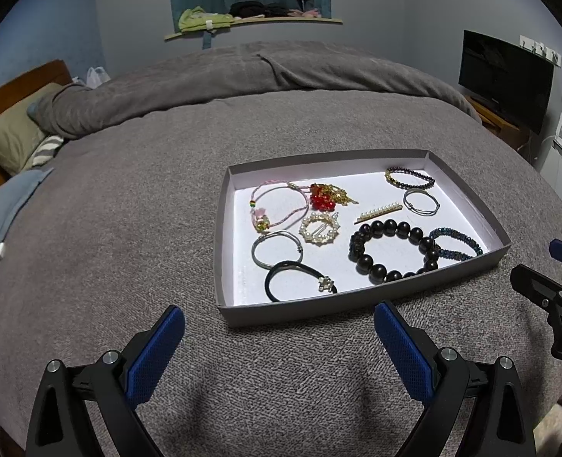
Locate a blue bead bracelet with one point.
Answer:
(454, 244)

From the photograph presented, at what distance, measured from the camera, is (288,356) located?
151mm

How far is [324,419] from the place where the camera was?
12.0 centimetres

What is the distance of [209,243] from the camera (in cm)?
24.3

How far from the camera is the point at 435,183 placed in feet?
0.935

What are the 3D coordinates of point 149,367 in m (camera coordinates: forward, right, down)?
(0.063, -0.046, 0.048)

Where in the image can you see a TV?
(504, 77)

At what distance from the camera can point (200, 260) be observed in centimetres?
22.7

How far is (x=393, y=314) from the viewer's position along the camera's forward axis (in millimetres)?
89

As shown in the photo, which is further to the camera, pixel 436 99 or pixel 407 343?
pixel 436 99

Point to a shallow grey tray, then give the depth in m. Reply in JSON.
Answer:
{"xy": [357, 298], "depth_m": 0.152}

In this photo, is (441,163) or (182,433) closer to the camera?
(182,433)

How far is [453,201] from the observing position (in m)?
0.254

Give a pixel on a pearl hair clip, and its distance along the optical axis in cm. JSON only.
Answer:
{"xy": [377, 213], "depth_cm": 24.7}

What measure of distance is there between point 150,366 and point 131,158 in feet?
1.630

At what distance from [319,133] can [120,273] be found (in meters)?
0.383

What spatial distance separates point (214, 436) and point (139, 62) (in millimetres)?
2549

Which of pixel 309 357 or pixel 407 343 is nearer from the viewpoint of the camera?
pixel 407 343

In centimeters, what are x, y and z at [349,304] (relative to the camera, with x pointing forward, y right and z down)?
(15.6, 4.8, 5.3)

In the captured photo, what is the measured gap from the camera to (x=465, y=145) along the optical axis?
0.383 metres

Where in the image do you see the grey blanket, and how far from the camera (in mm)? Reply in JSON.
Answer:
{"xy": [125, 236], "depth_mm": 263}

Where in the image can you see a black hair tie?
(299, 280)
